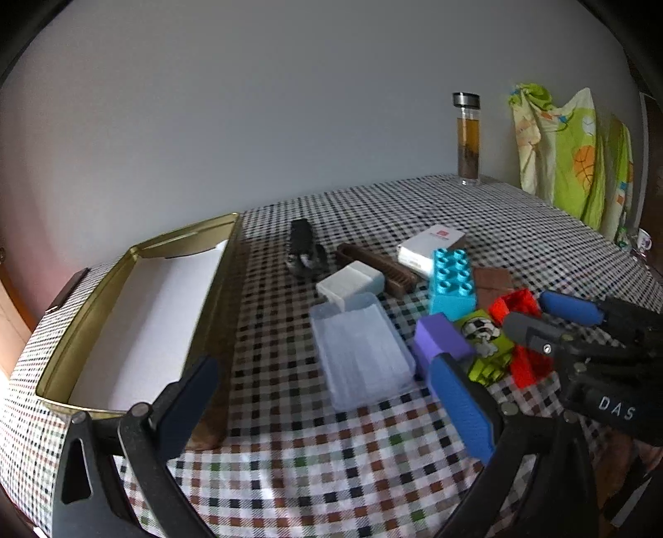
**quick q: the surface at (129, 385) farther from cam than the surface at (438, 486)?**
Yes

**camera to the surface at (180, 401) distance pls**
The surface at (180, 401) has a depth from the camera of 0.070 meters.

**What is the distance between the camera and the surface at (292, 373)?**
From where the picture was taken, the surface at (292, 373) is about 0.165 meters away.

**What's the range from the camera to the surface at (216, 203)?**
Measured from the camera, the surface at (216, 203) is 0.466 meters away.

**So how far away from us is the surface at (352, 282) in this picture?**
The depth of the surface at (352, 282) is 0.205 meters.

